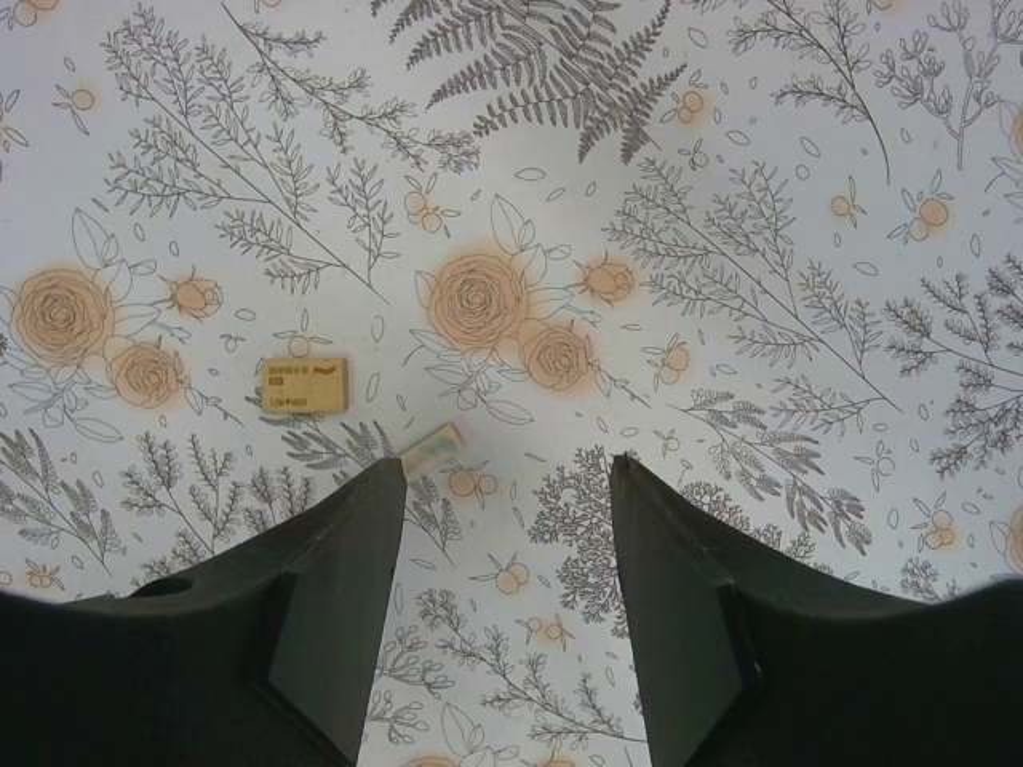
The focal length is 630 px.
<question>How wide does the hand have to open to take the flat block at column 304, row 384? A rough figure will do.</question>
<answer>2 cm.</answer>
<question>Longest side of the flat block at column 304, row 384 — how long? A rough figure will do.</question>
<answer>3 cm.</answer>
